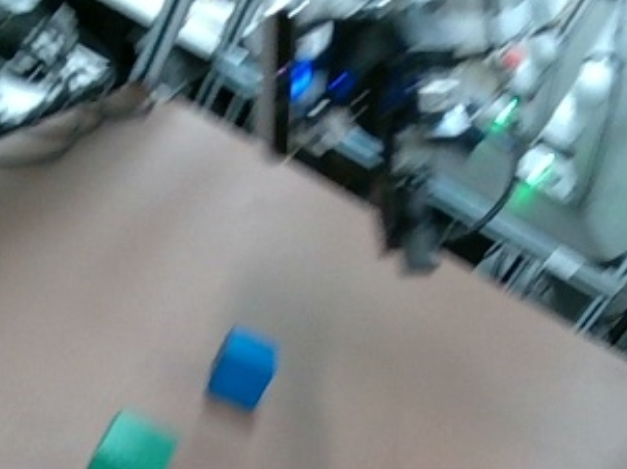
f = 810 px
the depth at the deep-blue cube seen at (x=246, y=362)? ~742 millimeters
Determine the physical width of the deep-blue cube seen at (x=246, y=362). ~54 millimeters
